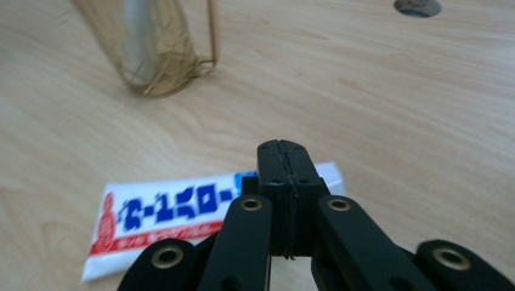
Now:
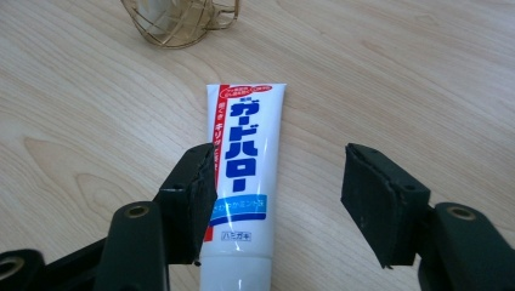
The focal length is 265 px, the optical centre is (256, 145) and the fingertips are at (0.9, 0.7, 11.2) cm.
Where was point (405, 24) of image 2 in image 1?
[381, 62]
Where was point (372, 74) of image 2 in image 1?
[351, 109]
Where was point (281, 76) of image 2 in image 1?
[260, 116]
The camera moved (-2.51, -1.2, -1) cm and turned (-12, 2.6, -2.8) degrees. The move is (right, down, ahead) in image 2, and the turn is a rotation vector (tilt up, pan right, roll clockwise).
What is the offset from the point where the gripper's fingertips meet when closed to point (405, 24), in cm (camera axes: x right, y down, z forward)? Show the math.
In image 1: (381, 62)
Lens distortion: small
Corrected for the turn = (381, 62) rotated by (12, -2.6, 2.8) degrees = (383, 5)
Parallax in x = 383 - 405 = -22 px
Pixels from centre = 383 - 256 = 127 px
Depth = (focal length * move right - pixels from centre * move ahead) / parallax = (265 * (-2.51) - 127 * (-1)) / (-22) = (-665.15 - (-127)) / (-22) = -538.15 / (-22) = 24.5 cm
Right of the camera = (x - centre x) * depth / focal length = (405 - 256) * 24.5 / 265 = 13.8 cm
Down from the camera = (y - centre y) * depth / focal length = (24 - 145) * 24.5 / 265 = -11.2 cm
From the fingertips = (right, down, depth) - fingertips = (13.8, -11.2, 24.5) - (0.9, 0.7, 11.2) = (12.9, -11.9, 13.3) cm
Would the fingertips close on that exact spot? no
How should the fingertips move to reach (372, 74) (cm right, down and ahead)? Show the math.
In image 1: (351, 109)
Lens distortion: small
Corrected for the turn = (351, 109) rotated by (12, -2.6, 2.8) degrees = (345, 56)
Parallax in x = 345 - 372 = -27 px
Pixels from centre = 345 - 256 = 89 px
Depth = (focal length * move right - pixels from centre * move ahead) / parallax = (265 * (-2.51) - 89 * (-1)) / (-27) = (-665.15 - (-89)) / (-27) = -576.15 / (-27) = 21.3 cm
Right of the camera = (x - centre x) * depth / focal length = (372 - 256) * 21.3 / 265 = 9.3 cm
Down from the camera = (y - centre y) * depth / focal length = (74 - 145) * 21.3 / 265 = -5.7 cm
From the fingertips = (right, down, depth) - fingertips = (9.3, -5.7, 21.3) - (0.9, 0.7, 11.2) = (8.4, -6.4, 10.1) cm
Would the fingertips close on that exact spot? no
